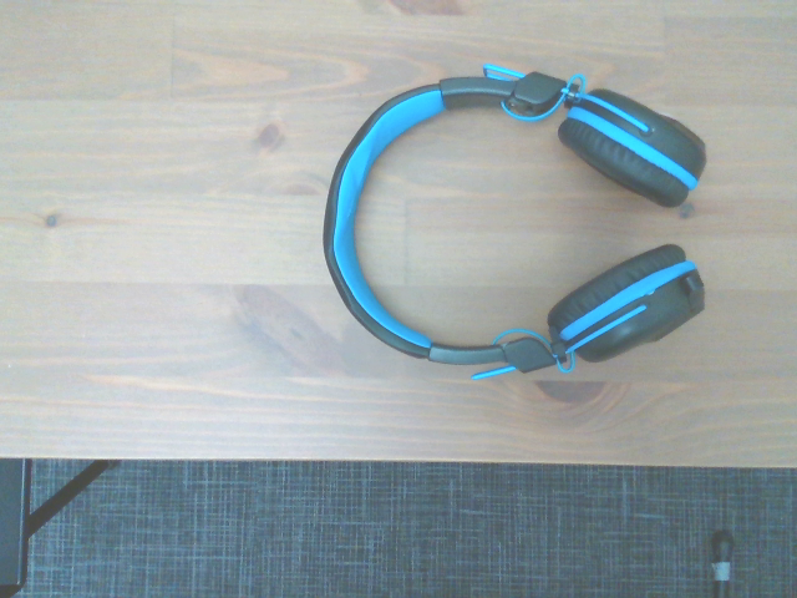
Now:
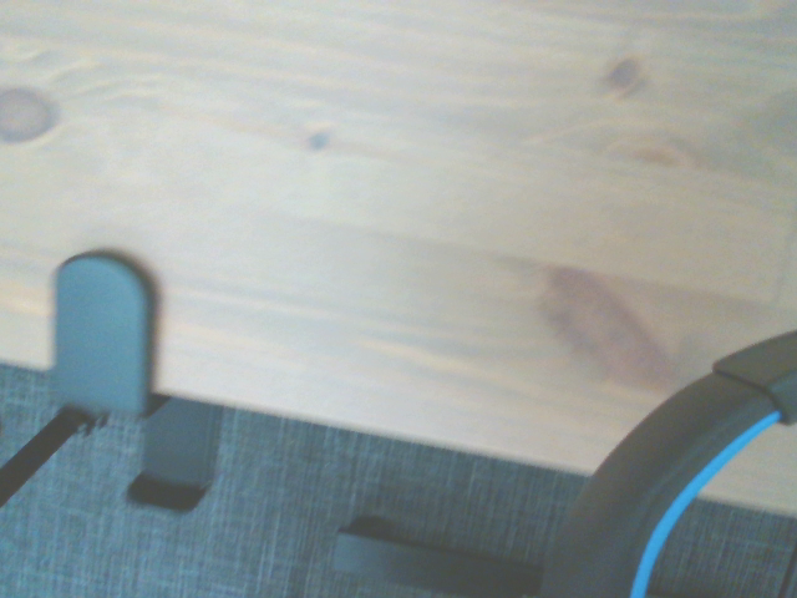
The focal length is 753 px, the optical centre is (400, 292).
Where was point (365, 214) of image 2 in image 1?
[86, 275]
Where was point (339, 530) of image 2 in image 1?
out of view
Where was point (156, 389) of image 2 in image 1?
out of view
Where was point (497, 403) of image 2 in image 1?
[216, 406]
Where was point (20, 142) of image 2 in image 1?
out of view
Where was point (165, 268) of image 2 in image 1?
out of view
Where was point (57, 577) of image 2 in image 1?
out of view
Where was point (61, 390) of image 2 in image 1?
out of view
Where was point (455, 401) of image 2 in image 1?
[182, 412]
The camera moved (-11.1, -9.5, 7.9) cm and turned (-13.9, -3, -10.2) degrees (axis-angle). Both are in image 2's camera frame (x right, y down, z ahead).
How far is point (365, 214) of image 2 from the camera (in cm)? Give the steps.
In image 1: (86, 275)
Lens distortion: small
Corrected for the turn = (86, 275) rotated by (13.9, 3, 10.2) degrees = (143, 36)
Parallax in x = 143 − 365 = -222 px
Pixels from centre = 143 − 400 = -257 px
Depth = (focal length × move right − pixels from centre × move ahead) / parallax = (753 × (-11.1) − (-257) × 7.9) / (-222) = (-8358.3 − (-2030.3)) / (-222) = -6328 / (-222) = 28.5 cm
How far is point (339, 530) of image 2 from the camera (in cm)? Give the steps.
In image 1: out of view, so can't triangulate
Estimated depth ≈ 112.0 cm
